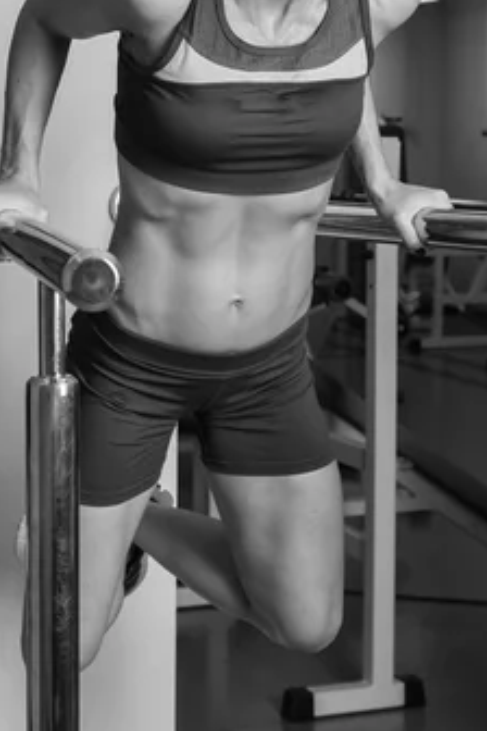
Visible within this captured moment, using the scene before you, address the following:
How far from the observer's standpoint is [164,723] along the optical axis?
8.10 ft

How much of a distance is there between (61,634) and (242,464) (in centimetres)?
45

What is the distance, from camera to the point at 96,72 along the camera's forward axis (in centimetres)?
231

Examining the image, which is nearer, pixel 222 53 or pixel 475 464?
pixel 222 53

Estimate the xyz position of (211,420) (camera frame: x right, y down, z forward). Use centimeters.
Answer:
(-4, 7, 191)

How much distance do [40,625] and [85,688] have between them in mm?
916

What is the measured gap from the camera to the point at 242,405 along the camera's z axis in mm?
1900

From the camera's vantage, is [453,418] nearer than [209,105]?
No

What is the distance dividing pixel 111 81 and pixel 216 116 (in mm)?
704

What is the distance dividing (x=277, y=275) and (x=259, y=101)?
0.73 feet

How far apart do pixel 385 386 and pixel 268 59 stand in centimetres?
240

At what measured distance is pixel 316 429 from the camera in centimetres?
194

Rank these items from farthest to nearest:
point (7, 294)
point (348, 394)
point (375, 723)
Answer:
point (348, 394), point (375, 723), point (7, 294)

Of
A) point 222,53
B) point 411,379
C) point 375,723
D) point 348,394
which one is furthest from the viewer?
point 411,379

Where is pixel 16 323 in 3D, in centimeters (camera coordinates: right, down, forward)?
(-34, -6, 232)

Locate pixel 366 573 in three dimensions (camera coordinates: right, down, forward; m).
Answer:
(0.32, 0.54, 4.07)

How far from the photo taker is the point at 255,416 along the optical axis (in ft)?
6.24

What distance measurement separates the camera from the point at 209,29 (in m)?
1.65

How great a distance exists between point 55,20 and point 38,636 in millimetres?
697

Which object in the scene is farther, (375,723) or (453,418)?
(453,418)

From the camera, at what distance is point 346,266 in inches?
427

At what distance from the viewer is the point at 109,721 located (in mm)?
2428

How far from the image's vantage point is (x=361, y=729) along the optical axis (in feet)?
12.7
